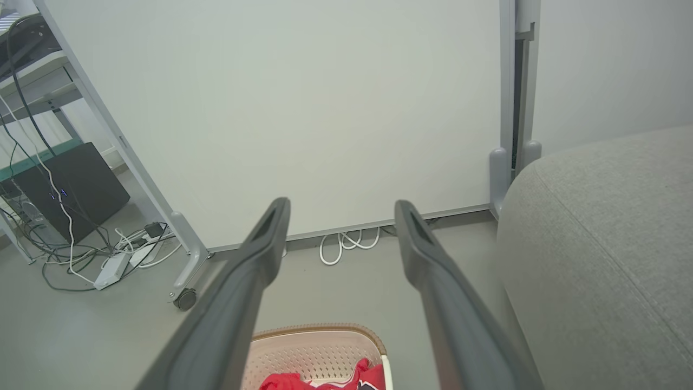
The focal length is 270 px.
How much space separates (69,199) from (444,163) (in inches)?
74.73

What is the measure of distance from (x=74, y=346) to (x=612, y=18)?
5.315 feet

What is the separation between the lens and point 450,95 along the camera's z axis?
586mm

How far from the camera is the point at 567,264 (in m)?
0.269

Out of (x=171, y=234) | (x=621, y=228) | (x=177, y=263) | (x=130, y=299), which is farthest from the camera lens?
(x=171, y=234)

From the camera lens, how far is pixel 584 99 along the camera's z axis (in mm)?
564

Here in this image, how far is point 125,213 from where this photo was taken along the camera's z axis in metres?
1.688

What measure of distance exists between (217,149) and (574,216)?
737mm

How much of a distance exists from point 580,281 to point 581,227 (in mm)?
58

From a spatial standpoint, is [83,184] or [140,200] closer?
[83,184]

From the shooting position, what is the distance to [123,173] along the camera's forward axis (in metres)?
2.263

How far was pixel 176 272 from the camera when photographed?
97.1cm

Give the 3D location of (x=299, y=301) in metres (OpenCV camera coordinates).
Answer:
(-0.121, 0.291, 0.710)

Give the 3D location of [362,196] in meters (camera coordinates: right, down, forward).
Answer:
(0.050, 0.011, 0.743)

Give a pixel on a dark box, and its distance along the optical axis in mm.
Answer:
[81,183], 1520 mm

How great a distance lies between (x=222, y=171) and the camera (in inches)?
29.04

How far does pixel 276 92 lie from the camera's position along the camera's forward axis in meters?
0.614

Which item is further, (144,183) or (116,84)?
(144,183)
